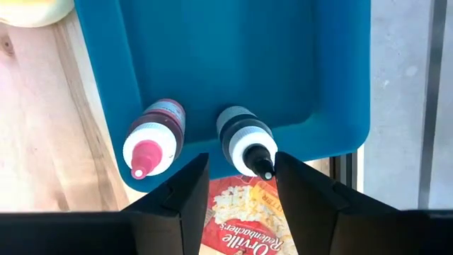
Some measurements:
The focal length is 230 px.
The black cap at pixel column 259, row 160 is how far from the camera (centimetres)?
12.7 cm or so.
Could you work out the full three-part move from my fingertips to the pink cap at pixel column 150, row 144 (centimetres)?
Approximately 5.1 cm left, 0.2 cm up and 1.9 cm forward.
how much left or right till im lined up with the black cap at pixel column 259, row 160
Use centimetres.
From here, 0.8 cm right.
